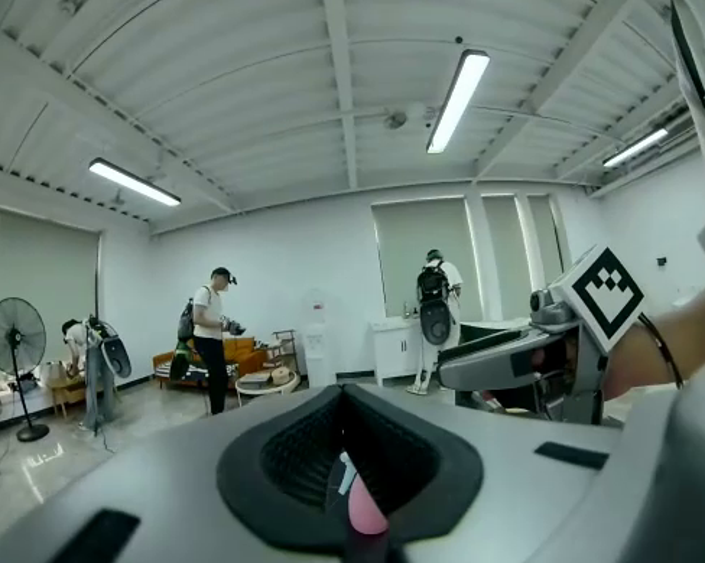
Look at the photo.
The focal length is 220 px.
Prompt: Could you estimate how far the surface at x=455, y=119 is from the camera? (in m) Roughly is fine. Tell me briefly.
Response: Roughly 1.5 m.

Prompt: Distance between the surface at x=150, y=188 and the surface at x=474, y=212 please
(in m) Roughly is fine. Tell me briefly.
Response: Approximately 4.4 m.

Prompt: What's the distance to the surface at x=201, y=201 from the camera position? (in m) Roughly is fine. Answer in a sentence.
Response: It's about 2.9 m away.

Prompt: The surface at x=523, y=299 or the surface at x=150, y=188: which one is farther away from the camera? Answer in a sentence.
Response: My answer is the surface at x=523, y=299.

